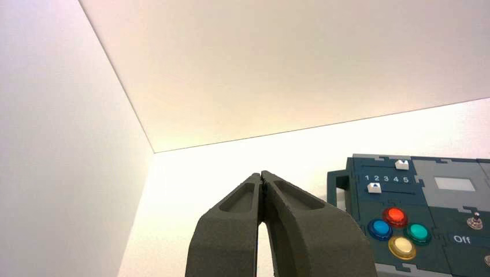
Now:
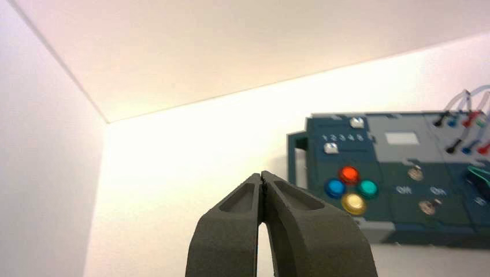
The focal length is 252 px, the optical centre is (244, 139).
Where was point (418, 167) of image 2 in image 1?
[478, 215]
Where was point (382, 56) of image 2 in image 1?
[426, 106]
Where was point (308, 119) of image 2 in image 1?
[349, 158]
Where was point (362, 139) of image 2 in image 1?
[407, 181]
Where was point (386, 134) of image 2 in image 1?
[436, 179]
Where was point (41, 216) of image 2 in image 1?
[87, 226]
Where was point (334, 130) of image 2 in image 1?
[377, 170]
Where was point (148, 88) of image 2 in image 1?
[195, 122]
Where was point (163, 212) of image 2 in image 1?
hidden
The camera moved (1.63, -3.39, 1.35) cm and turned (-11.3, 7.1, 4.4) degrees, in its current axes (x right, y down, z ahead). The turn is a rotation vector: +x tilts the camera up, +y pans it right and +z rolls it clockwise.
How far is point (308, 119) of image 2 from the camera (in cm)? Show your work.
Same point in image 1: (349, 158)
Lens distortion: small
With the camera's turn undone = (349, 158) rotated by (11.3, -7.1, -4.4) degrees = (314, 102)
Parallax in y = 102 - 119 = -17 px
Pixels from centre = 102 - 139 = -37 px
Depth = (focal length × move down - pixels from centre × move ahead) / parallax = (252 × (-3.39) - (-37) × 1.35) / (-17) = (-854.28 - (-49.95)) / (-17) = -804.33 / (-17) = 47.3 cm
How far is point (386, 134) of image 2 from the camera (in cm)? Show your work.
Same point in image 1: (436, 179)
Lens distortion: small
With the camera's turn undone = (436, 179) rotated by (11.3, -7.1, -4.4) degrees = (390, 115)
Parallax in y = 115 - 134 = -19 px
Pixels from centre = 115 - 139 = -24 px
Depth = (focal length × move down - pixels from centre × move ahead) / parallax = (252 × (-3.39) - (-24) × 1.35) / (-19) = (-854.28 - (-32.4)) / (-19) = -821.88 / (-19) = 43.3 cm
